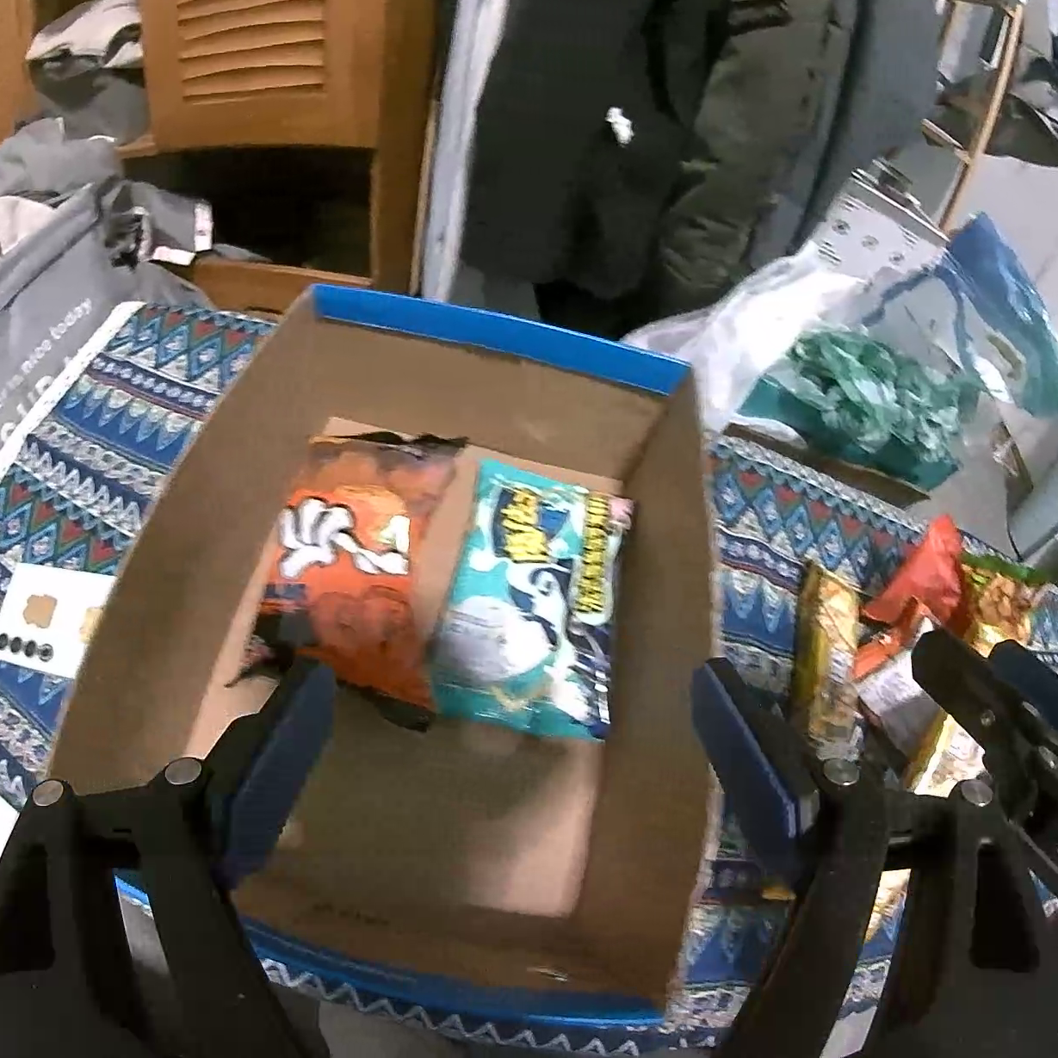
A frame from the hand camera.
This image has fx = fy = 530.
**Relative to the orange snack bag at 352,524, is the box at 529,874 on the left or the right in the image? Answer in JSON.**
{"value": "right"}

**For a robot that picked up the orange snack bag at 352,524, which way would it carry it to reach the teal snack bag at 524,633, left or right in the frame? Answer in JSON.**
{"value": "right"}

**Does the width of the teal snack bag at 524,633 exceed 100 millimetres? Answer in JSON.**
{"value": false}

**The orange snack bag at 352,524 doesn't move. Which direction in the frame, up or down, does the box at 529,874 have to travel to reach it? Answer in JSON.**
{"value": "up"}

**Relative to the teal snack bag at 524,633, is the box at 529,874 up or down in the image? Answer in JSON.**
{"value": "down"}

